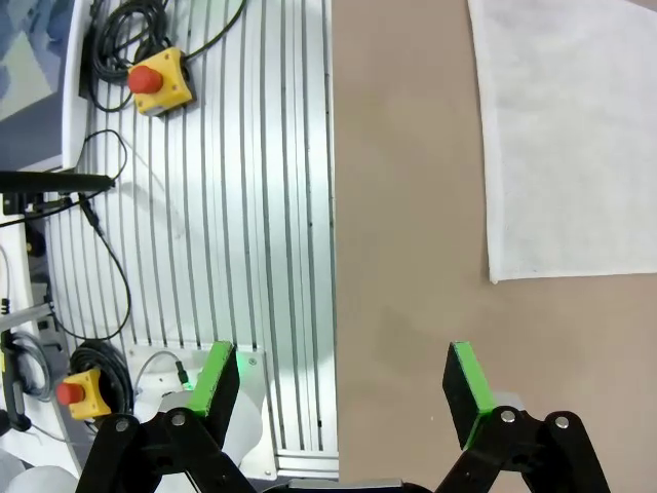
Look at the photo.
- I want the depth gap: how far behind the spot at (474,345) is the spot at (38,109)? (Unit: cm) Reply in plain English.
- Depth-wise, the spot at (38,109) exceeds the spot at (474,345) by 9.1 cm.
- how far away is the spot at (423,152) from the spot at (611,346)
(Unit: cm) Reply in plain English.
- Straight-line distance, the spot at (611,346) to the spot at (423,152): 32.0 cm.
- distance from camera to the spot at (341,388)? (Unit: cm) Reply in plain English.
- The camera is separated from the spot at (341,388) by 37.5 cm.
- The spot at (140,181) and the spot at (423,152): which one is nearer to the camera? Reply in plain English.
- Between the spot at (140,181) and the spot at (423,152), the one more in the foreground is the spot at (423,152).
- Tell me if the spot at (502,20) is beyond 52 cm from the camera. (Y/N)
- N
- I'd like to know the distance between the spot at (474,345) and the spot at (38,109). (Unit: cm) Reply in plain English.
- The vector from the spot at (474,345) to the spot at (38,109) has a length of 72.5 cm.
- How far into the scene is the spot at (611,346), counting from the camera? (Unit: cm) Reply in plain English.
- The distance from the camera to the spot at (611,346) comes out to 34.2 cm.
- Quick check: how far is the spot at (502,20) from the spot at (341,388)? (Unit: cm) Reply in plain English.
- Straight-line distance, the spot at (502,20) to the spot at (341,388): 43.1 cm.
